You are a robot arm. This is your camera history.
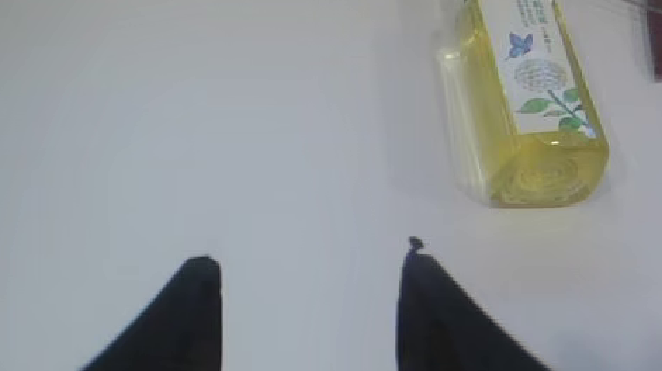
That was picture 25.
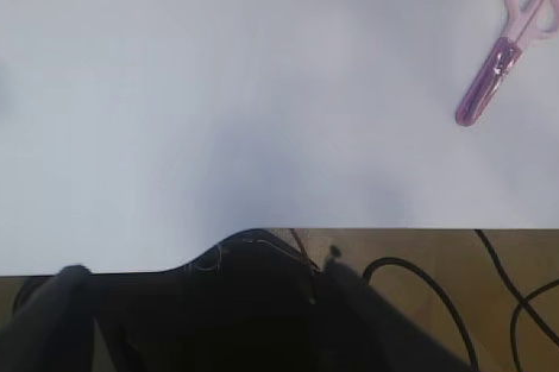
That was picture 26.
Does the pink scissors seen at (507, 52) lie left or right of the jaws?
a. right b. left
a

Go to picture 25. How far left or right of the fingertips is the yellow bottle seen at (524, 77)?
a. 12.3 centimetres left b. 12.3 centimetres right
b

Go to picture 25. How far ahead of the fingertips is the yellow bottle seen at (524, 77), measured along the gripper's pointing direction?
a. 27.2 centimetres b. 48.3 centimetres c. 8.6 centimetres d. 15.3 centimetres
a

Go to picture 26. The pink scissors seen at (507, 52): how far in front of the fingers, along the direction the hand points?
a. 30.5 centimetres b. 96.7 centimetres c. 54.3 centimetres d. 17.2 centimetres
a

